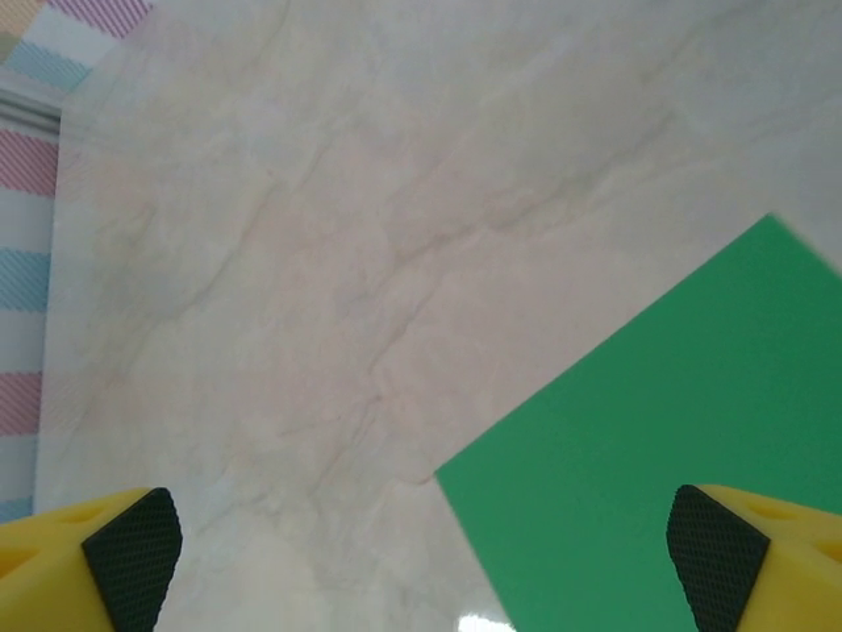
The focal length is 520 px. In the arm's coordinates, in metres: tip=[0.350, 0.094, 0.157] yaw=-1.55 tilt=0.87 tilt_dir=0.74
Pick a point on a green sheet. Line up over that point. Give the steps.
Green sheet: at (717, 387)
Going straight down, the gripper lands at: (649, 447)
Offset right in the picture ≈ 0.026 m
Offset up in the picture ≈ 0.023 m
Picture right, in the arm's axes = (cos(yaw), sin(yaw)) = (cos(-1.55), sin(-1.55)) = (0.021, -1.000)
Picture up, in the arm's axes = (-sin(yaw), cos(yaw)) = (1.000, 0.021)
Move = offset right × picture right + offset up × picture up = 0.026 × (0.021, -1.000) + 0.023 × (1.000, 0.021) = (0.024, -0.026) m
Goal = tip + move = (0.350, 0.094) + (0.024, -0.026) = (0.374, 0.068) m
Length of the move = √(0.024² + (-0.026)²) = 0.035 m
Lined up before moving (within 0.02 m)? 0.035 ≥ 0.02, so no
